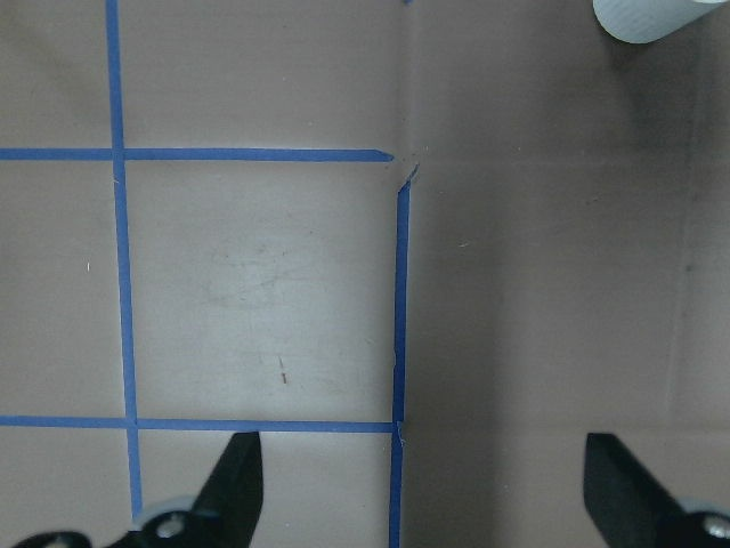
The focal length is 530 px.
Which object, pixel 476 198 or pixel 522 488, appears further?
pixel 522 488

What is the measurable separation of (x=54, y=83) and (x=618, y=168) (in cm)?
47.7

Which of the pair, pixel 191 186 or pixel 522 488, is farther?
pixel 522 488

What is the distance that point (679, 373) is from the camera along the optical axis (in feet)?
1.52

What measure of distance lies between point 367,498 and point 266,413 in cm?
12.1

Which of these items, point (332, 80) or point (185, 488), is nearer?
point (332, 80)

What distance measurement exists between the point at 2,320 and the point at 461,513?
0.45 m

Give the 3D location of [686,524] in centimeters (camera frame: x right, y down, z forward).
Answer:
(6.2, 4.9, 10.2)

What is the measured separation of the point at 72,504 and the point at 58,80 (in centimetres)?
37.7

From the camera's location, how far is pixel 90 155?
0.45 metres

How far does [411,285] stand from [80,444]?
0.33 m

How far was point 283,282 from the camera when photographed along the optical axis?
45.8cm

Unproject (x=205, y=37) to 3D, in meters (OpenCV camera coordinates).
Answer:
(-0.134, -0.193, 0.432)

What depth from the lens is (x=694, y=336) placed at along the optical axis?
45.9cm

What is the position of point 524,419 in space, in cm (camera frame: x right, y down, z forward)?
(13.8, 13.1, 47.1)

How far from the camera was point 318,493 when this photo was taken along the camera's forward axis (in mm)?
483

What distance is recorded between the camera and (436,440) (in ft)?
1.56

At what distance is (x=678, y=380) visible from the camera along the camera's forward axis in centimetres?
46.5

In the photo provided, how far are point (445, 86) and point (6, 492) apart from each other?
537mm

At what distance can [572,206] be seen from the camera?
44.7 centimetres

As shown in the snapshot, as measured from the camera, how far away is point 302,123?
0.44m
